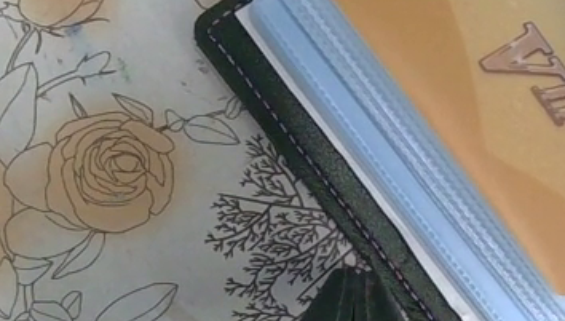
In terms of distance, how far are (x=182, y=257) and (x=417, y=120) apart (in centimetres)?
5.8

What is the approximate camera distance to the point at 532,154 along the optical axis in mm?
139

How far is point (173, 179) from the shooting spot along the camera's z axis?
0.152 metres

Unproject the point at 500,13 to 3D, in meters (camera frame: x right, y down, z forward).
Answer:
(0.046, -0.031, 0.140)

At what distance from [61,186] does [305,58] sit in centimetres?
5.8

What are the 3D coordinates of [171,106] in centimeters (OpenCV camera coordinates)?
(-2.3, -1.1, 15.3)

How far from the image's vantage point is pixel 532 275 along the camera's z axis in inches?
5.43

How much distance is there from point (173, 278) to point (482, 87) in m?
0.077

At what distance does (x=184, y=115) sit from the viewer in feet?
0.502

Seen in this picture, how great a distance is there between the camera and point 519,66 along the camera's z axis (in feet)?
0.459

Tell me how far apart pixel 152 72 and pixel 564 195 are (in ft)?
0.301

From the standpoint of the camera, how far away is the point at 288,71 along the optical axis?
144mm

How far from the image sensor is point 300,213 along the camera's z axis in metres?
0.153

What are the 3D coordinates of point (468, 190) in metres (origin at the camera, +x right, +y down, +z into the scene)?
(0.039, 0.006, 0.138)

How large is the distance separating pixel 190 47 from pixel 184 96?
0.036 feet

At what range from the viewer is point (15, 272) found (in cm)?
15.0

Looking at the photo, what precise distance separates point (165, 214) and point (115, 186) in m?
0.012

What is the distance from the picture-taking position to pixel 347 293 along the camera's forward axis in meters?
0.128
